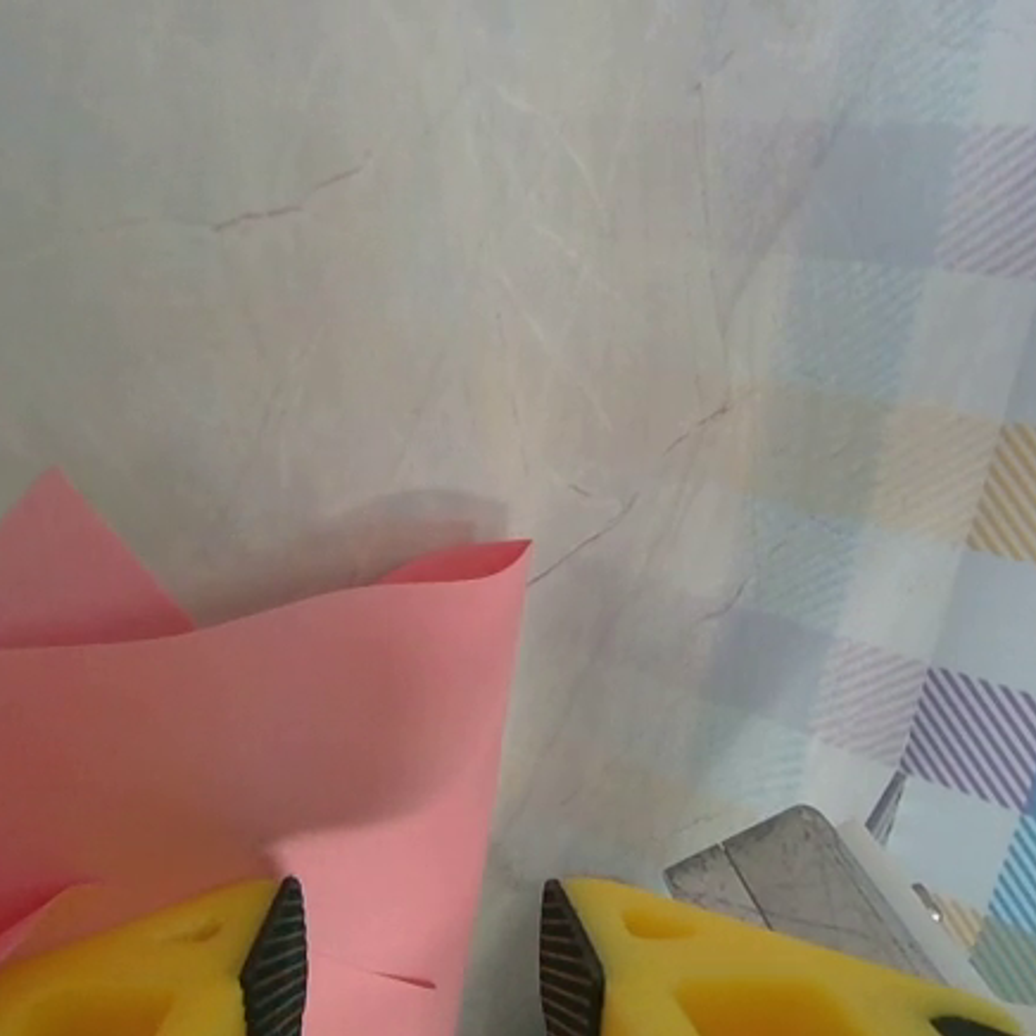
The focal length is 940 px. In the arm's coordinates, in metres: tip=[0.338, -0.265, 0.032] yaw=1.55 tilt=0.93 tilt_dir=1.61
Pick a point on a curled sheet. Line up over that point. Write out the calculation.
Curled sheet: pixel (141, 737)
Spot straight below the gripper: (316, 870)
Gap right in the image ≈ -0.019 m
Gap up in the image ≈ 0.027 m
Image right, in the arm's axes = (cos(yaw), sin(yaw)) = (cos(1.55), sin(1.55)) = (0.021, 1.000)
Image up, in the arm's axes = (-sin(yaw), cos(yaw)) = (-1.000, 0.021)
Move = gap right · image right + gap up · image up = -0.019 · (0.021, 1.000) + 0.027 · (-1.000, 0.021) = (-0.027, -0.018) m
Goal = tip + move = (0.338, -0.265) + (-0.027, -0.018) = (0.311, -0.283) m
Distance to move = √((-0.027)² + (-0.018)²) = 0.032 m
Lined up before the move (within 0.02 m)? 0.032 ≥ 0.02, so no
